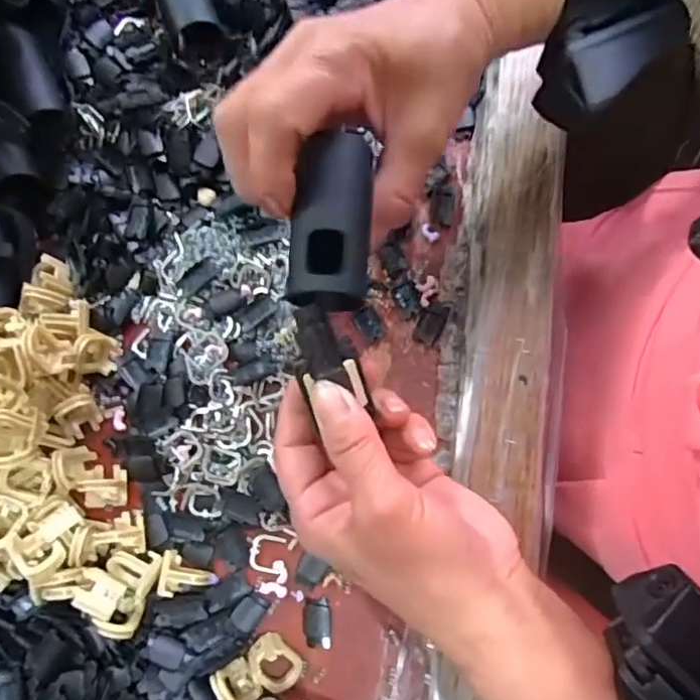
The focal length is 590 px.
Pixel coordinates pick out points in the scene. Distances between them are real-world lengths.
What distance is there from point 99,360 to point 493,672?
0.253 meters

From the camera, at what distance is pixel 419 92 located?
23.2cm

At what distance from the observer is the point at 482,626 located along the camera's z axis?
0.631 feet

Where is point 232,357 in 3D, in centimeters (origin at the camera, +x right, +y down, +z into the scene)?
(-6.6, 0.5, 32.6)

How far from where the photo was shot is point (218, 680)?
0.262 meters

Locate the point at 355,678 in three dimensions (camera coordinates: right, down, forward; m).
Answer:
(0.002, 0.165, 0.278)

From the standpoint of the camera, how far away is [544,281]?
31.8cm

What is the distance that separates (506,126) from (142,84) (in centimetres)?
21.2

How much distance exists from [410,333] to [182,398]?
0.129m

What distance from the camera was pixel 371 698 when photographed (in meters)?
0.274

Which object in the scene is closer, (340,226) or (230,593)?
(340,226)

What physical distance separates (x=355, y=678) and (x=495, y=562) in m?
0.122

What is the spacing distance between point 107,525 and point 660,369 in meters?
0.284

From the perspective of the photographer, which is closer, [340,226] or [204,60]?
[340,226]

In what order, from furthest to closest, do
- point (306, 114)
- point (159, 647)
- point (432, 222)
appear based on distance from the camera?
point (432, 222) > point (159, 647) > point (306, 114)

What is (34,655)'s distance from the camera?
0.264 meters

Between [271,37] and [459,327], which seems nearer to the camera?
[459,327]

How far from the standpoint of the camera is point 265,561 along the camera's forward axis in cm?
29.5

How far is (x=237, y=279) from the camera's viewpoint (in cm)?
33.7

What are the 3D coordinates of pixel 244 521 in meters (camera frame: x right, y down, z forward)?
(-0.055, 0.089, 0.295)

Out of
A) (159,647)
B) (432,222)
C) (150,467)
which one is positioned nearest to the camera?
(159,647)

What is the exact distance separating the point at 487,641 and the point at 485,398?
0.439 ft

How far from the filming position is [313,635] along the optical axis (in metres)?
0.280
